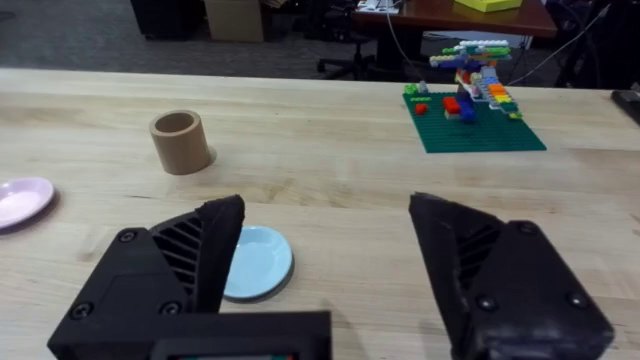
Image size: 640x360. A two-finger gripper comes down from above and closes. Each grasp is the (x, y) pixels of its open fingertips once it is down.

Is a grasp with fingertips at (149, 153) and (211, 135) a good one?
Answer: Yes

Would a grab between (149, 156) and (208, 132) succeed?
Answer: Yes

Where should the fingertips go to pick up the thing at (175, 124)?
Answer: [[147, 151], [213, 135]]

